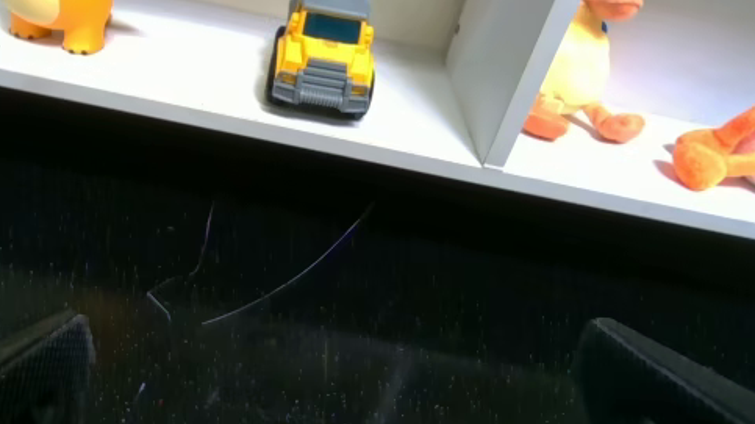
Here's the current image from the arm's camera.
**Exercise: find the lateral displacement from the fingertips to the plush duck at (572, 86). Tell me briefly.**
Roughly 170 millimeters right.

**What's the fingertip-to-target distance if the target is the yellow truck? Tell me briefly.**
About 217 millimeters straight-line.

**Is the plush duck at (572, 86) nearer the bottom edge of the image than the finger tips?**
No.

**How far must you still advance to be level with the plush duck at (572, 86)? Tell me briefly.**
Approximately 291 millimeters.

